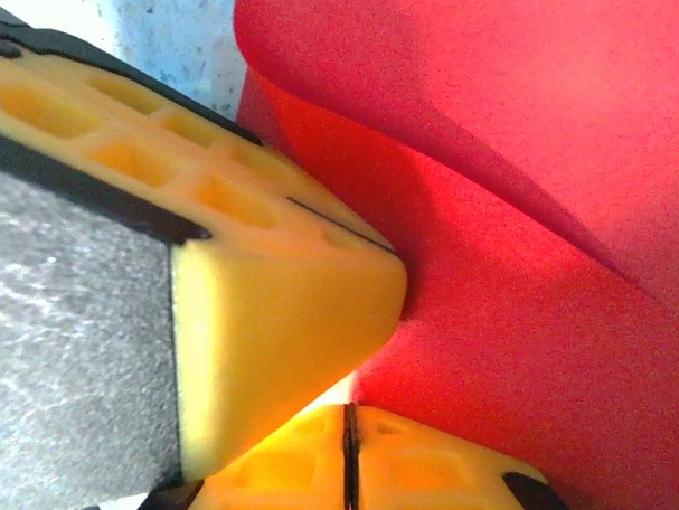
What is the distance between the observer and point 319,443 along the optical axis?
2.79 inches

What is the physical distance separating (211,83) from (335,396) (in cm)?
7.3

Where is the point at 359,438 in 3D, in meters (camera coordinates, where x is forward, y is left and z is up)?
(0.072, -0.003, -0.031)

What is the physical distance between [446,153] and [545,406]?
3.9cm

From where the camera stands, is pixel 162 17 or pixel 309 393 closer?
pixel 309 393

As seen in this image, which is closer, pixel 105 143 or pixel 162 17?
pixel 105 143

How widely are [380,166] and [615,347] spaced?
4.2cm

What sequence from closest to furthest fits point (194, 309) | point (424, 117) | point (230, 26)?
point (194, 309) < point (424, 117) < point (230, 26)

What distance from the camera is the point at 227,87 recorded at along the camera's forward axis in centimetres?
9.3

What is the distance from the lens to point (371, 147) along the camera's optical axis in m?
0.07

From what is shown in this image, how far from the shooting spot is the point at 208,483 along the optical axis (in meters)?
0.06

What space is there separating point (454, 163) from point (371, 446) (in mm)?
46

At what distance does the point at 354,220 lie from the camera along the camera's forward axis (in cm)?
7.3

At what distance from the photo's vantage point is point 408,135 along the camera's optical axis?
0.219 ft

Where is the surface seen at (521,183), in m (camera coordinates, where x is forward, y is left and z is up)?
(0.057, -0.024, 0.009)

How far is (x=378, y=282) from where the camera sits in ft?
0.21

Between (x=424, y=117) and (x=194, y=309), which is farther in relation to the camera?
(x=424, y=117)

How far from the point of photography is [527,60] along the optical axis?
53 millimetres

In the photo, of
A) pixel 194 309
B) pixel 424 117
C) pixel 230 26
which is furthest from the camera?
pixel 230 26

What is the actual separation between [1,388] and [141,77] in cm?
5.6

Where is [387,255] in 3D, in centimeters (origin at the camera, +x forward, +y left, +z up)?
(6.7, -0.7, 0.0)

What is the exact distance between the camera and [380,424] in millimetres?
79

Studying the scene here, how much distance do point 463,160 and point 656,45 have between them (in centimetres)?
2.4
